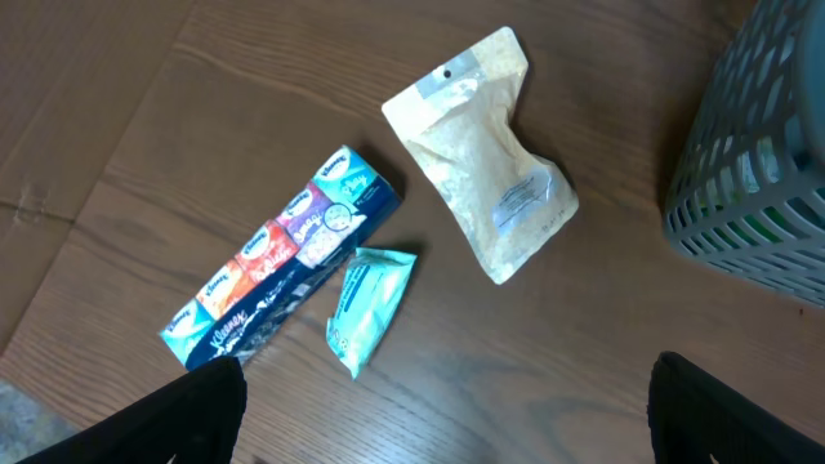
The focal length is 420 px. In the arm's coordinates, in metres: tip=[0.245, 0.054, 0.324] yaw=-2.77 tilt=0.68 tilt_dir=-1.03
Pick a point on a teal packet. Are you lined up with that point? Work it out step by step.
Teal packet: pixel (377, 277)
Going straight down, the gripper lands at: (459, 337)
Gap right in the image: about -0.075 m
Gap up in the image: about 0.056 m
Image right, in the arm's axes = (cos(yaw), sin(yaw)) = (cos(-2.77), sin(-2.77)) = (-0.932, -0.363)
Image up, in the arm's axes = (-sin(yaw), cos(yaw)) = (0.363, -0.932)
Move = gap right * image right + gap up * image up = -0.075 * (-0.932, -0.363) + 0.056 * (0.363, -0.932) = (0.090, -0.025) m
New position = tip + move = (0.245, 0.054) + (0.090, -0.025) = (0.335, 0.029) m
Distance to move = sqrt(0.090^2 + (-0.025)^2) = 0.093 m
Lined up (within 0.02 m)? 0.093 >= 0.02, so no
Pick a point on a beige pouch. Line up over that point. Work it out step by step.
Beige pouch: pixel (505, 191)
Going straight down, the gripper lands at: (459, 337)
Gap right in the image: about 0.047 m
Gap up in the image: about 0.136 m
Image right, in the arm's axes = (cos(yaw), sin(yaw)) = (cos(-2.77), sin(-2.77)) = (-0.932, -0.363)
Image up, in the arm's axes = (-sin(yaw), cos(yaw)) = (0.363, -0.932)
Move = gap right * image right + gap up * image up = 0.047 * (-0.932, -0.363) + 0.136 * (0.363, -0.932) = (0.006, -0.144) m
New position = tip + move = (0.245, 0.054) + (0.006, -0.144) = (0.251, -0.090) m
Distance to move = sqrt(0.006^2 + (-0.144)^2) = 0.144 m
Lined up to begin with (within 0.02 m)? 0.144 >= 0.02, so no
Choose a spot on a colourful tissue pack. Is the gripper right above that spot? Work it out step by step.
Colourful tissue pack: pixel (299, 246)
Going straight down, the gripper lands at: (459, 337)
Gap right in the image: about -0.149 m
Gap up in the image: about 0.085 m
Image right, in the arm's axes = (cos(yaw), sin(yaw)) = (cos(-2.77), sin(-2.77)) = (-0.932, -0.363)
Image up, in the arm's axes = (-sin(yaw), cos(yaw)) = (0.363, -0.932)
Move = gap right * image right + gap up * image up = -0.149 * (-0.932, -0.363) + 0.085 * (0.363, -0.932) = (0.170, -0.025) m
New position = tip + move = (0.245, 0.054) + (0.170, -0.025) = (0.415, 0.029) m
Distance to move = sqrt(0.170^2 + (-0.025)^2) = 0.172 m
Lined up (within 0.02 m)? 0.172 >= 0.02, so no
